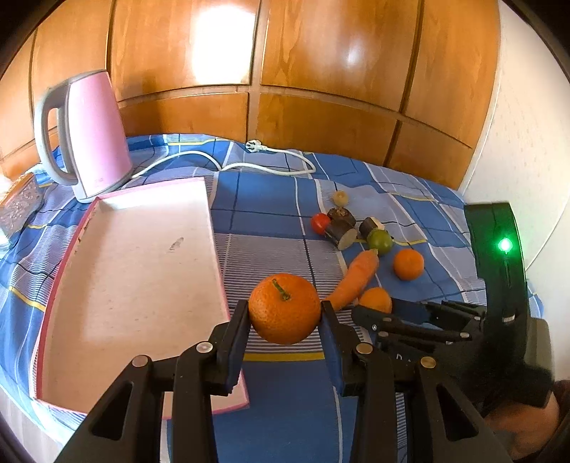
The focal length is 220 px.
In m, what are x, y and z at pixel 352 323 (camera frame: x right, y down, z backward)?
(0.065, 0.071, -0.192)

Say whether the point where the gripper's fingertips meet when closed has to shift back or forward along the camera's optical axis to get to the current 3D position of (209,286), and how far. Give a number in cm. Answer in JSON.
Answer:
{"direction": "forward", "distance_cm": 6.9}

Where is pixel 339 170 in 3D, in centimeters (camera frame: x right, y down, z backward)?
(12.3, -17.1, -44.9)

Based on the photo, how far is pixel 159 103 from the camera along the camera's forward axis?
1.227 ft

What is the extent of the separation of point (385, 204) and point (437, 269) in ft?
0.51

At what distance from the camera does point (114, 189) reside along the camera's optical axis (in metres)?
0.30

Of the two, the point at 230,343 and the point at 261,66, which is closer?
the point at 230,343

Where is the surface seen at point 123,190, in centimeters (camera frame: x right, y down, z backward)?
(-24.2, -8.8, -25.9)

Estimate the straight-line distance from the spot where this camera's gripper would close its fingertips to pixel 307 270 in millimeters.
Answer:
112

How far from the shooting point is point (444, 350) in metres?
0.08

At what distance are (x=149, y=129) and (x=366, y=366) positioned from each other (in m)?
0.60

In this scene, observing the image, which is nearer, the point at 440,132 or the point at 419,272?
the point at 419,272

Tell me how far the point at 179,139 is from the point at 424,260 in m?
0.55

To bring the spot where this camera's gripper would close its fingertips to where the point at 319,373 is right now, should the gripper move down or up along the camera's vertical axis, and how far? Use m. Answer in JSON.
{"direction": "down", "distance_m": 0.065}

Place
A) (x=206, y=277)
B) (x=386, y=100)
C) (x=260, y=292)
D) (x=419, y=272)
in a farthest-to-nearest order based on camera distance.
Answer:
(x=386, y=100) → (x=419, y=272) → (x=206, y=277) → (x=260, y=292)

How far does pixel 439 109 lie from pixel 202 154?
25.97 inches

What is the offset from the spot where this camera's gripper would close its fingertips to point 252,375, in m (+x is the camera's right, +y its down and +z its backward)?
(-0.023, 0.063, -0.016)

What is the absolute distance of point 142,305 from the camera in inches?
6.68

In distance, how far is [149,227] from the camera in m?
0.25

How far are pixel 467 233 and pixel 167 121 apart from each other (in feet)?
2.45

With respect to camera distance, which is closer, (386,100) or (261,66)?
(261,66)

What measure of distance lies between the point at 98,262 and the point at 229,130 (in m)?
0.41

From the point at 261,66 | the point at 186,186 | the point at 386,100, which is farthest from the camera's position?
the point at 386,100

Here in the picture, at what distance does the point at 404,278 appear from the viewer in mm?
235

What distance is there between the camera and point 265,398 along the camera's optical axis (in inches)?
5.29

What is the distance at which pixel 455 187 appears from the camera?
2.020 ft

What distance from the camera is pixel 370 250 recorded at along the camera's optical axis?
241mm
